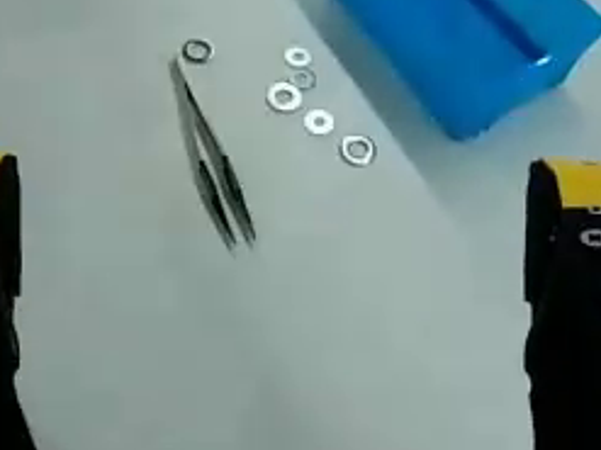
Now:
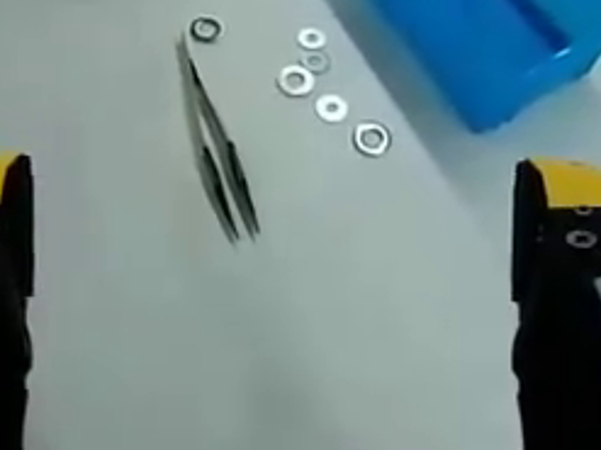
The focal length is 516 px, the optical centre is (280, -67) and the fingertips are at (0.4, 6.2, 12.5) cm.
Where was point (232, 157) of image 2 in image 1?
[227, 170]
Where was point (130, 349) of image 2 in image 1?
[133, 356]
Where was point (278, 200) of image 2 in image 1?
[271, 210]
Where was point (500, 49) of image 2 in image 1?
[478, 62]
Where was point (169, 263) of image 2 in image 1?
[169, 273]
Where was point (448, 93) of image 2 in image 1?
[430, 105]
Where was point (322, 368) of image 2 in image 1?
[320, 371]
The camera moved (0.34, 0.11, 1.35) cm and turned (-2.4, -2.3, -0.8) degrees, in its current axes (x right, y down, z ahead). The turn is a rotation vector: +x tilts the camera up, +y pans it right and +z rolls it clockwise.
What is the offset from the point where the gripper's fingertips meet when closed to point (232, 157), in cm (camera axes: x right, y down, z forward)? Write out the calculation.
Same point in image 1: (227, 170)
Lens distortion: too large to triangulate
Depth by eye: about 22.9 cm
Right of the camera: about -2.3 cm
Down from the camera: about 10.7 cm
From the fingertips = (right, down, depth) - fingertips = (-2.3, 10.7, 22.9) - (0.4, 6.2, 12.5) = (-2.7, 4.5, 10.4) cm
Between the fingers? no
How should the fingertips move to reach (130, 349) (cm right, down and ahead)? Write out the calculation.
Same point in image 1: (133, 356)
Lens distortion: too large to triangulate
Depth by eye: about 14.9 cm
Right of the camera: about -6.0 cm
Down from the camera: about 16.6 cm
From the fingertips = (right, down, depth) - fingertips = (-6.0, 16.6, 14.9) - (0.4, 6.2, 12.5) = (-6.4, 10.4, 2.4) cm
Between the fingers? no
